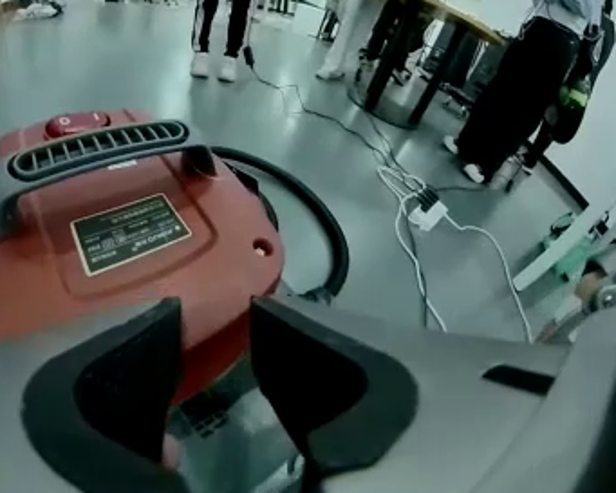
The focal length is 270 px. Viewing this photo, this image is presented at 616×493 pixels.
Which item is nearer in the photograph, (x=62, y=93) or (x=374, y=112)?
(x=62, y=93)

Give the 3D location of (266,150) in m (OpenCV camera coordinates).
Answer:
(-0.151, -0.370, 1.021)

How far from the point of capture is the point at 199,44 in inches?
48.71

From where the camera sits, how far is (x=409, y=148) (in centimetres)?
157.6

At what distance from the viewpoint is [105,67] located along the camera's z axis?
957mm

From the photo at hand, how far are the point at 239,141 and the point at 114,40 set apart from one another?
4.768 feet

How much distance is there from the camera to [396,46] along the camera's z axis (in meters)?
1.402

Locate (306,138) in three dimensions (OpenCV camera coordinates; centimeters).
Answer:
(0.9, -48.7, 120.4)

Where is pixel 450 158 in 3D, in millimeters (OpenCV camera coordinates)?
(960, -520, 1758)

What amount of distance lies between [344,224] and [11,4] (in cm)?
372.8

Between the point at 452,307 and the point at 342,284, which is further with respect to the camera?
the point at 452,307

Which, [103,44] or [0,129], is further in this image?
[103,44]

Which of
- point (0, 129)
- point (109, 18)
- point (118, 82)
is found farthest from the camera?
point (109, 18)

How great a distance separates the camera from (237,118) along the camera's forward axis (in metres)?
1.098

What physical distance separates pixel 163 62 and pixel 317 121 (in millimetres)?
1011

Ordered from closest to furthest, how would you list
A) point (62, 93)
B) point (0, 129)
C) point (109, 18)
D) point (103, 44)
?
point (0, 129) → point (62, 93) → point (103, 44) → point (109, 18)

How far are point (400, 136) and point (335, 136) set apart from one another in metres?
0.566

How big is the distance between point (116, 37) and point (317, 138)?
5.635 ft

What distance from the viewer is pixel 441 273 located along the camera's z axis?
98.3 cm

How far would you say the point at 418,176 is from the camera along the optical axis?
138.6cm

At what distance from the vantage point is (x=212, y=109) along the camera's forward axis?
107.1 centimetres

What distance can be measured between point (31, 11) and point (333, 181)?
9.797 ft

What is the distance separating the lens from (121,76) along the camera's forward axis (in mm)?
958
